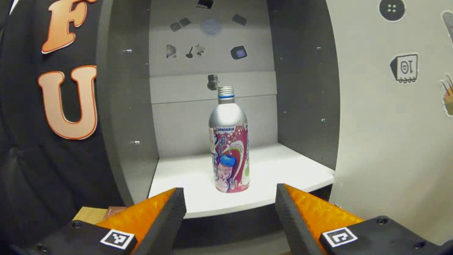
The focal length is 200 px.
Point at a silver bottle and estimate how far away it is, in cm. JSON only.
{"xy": [229, 147], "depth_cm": 30.0}
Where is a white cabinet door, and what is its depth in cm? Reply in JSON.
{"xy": [388, 123], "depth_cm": 21.2}
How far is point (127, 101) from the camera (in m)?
0.293
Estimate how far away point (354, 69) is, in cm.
27.5
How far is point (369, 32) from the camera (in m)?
0.228
